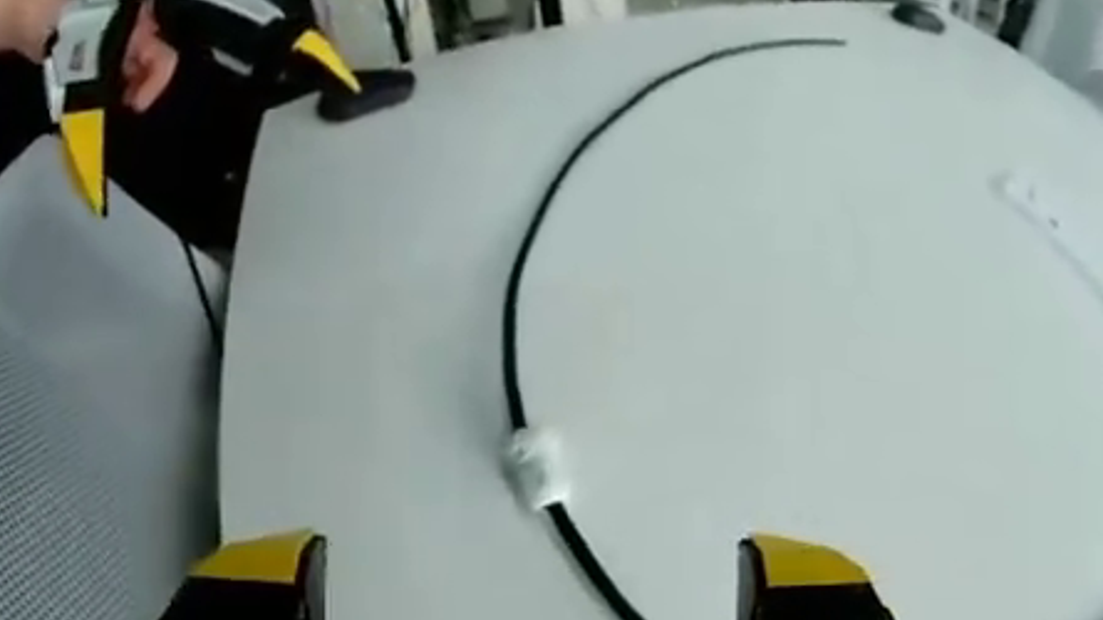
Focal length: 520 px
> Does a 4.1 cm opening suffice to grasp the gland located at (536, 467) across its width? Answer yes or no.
Yes
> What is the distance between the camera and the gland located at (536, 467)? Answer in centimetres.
Around 19.1 cm
